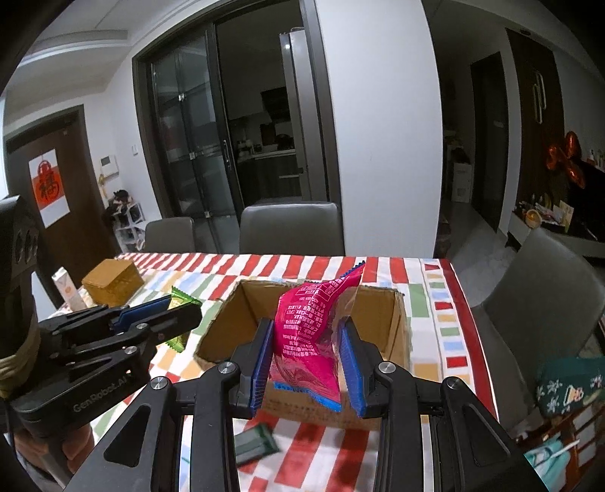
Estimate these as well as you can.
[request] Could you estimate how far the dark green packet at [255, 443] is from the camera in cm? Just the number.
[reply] 24.6
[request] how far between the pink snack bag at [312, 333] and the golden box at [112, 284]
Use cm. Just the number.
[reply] 72.3
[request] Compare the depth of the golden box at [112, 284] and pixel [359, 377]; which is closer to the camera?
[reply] pixel [359, 377]
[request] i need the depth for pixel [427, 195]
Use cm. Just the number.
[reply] 116.0
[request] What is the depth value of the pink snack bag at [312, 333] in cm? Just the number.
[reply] 10.6
